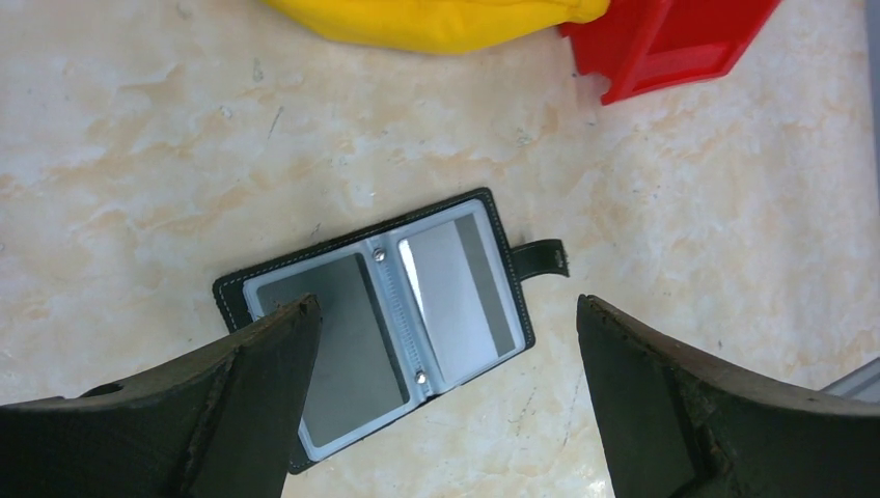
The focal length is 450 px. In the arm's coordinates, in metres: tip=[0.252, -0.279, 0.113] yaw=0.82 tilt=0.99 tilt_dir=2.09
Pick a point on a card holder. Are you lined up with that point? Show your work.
Card holder: pixel (342, 311)
Spot straight below the gripper: (375, 294)
Gap right in the picture ≈ -0.017 m
Gap up in the picture ≈ -0.009 m
Picture right, in the arm's axes = (cos(yaw), sin(yaw)) = (cos(0.82), sin(0.82)) = (0.682, 0.731)
Picture up, in the arm's axes = (-sin(yaw), cos(yaw)) = (-0.731, 0.682)
Move = gap right * picture right + gap up * picture up = -0.017 * (0.682, 0.731) + (-0.009) * (-0.731, 0.682) = (-0.005, -0.019) m
Goal = tip + move = (0.252, -0.279) + (-0.005, -0.019) = (0.247, -0.298) m
Distance to move = sqrt((-0.005)^2 + (-0.019)^2) = 0.01965 m
Lined up (within 0.02 m)? 0.01965 < 0.02, so yes
